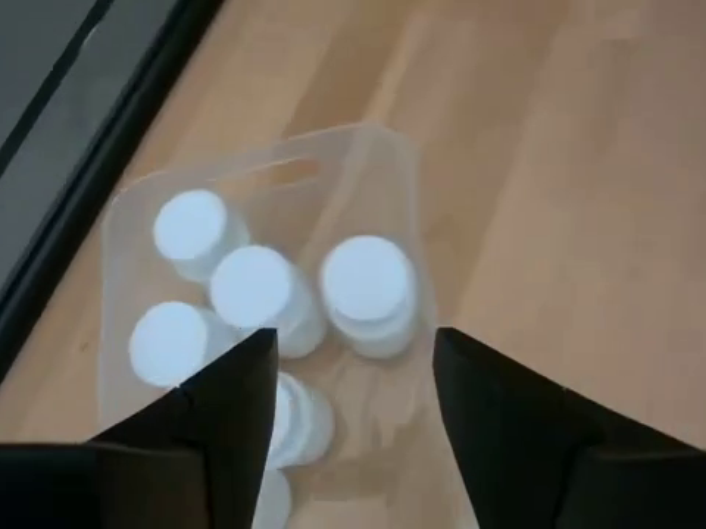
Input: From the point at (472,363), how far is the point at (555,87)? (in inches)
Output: Close to 10.0 inches.
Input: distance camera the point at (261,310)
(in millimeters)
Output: It's roughly 190 millimeters from the lens.
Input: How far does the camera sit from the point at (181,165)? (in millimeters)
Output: That's 314 millimeters.
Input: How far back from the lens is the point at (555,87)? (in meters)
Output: Roughly 0.291 meters.
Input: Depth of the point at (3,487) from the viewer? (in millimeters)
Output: 34 millimeters.
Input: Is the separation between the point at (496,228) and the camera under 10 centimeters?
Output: no
